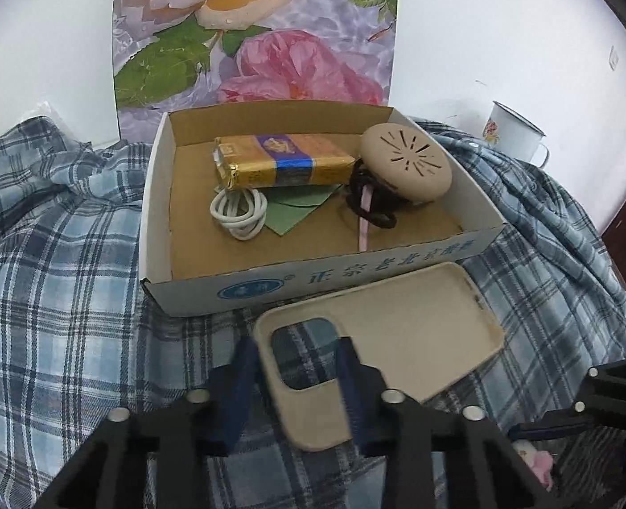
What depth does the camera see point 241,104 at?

22 cm

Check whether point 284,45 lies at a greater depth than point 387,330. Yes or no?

yes

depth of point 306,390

12 cm

